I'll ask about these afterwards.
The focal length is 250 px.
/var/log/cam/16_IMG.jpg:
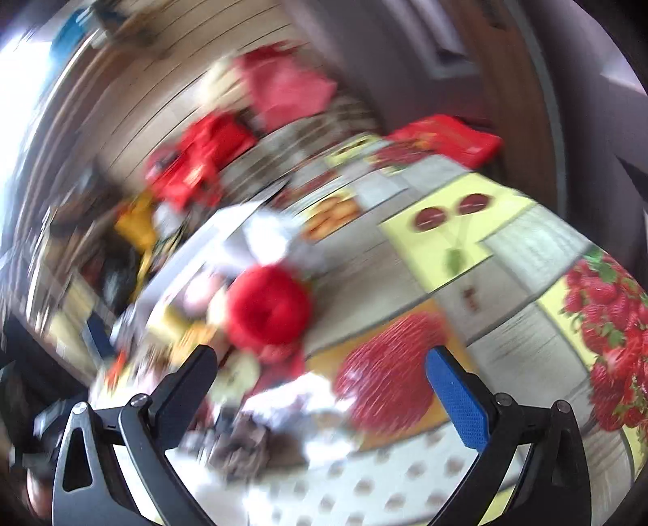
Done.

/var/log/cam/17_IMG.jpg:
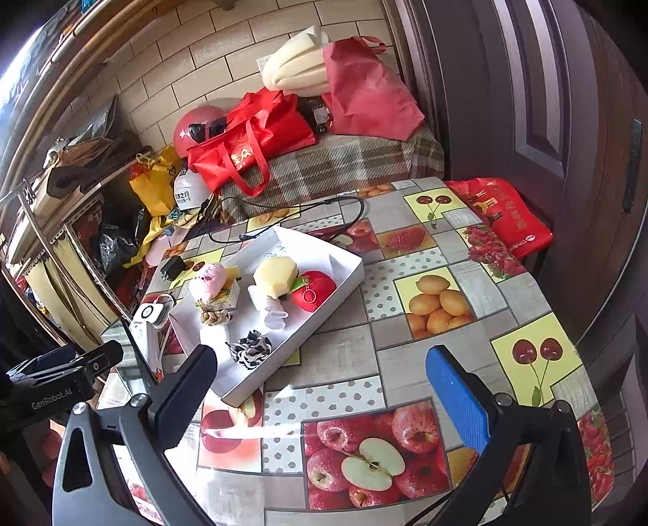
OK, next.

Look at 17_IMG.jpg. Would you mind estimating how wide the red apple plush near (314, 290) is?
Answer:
About 6 cm, judging by the image.
